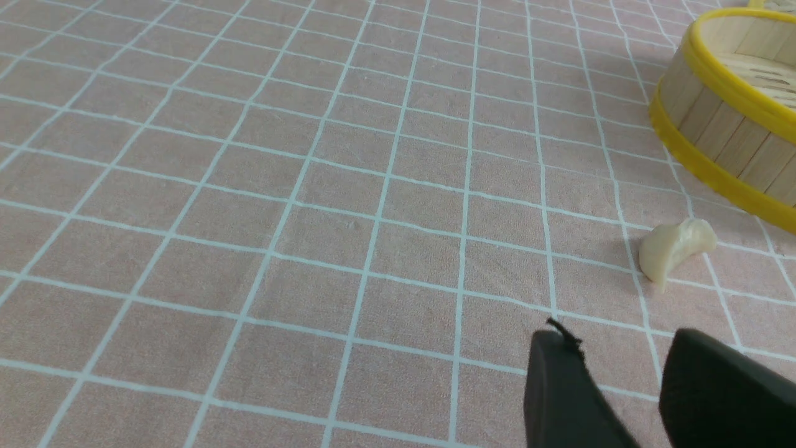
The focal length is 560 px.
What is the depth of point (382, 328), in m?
0.258
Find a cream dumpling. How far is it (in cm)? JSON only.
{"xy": [675, 248], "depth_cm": 31.6}
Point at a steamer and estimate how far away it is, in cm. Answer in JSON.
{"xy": [715, 125], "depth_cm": 37.9}
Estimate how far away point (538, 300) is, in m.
0.288
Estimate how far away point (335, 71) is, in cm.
42.3
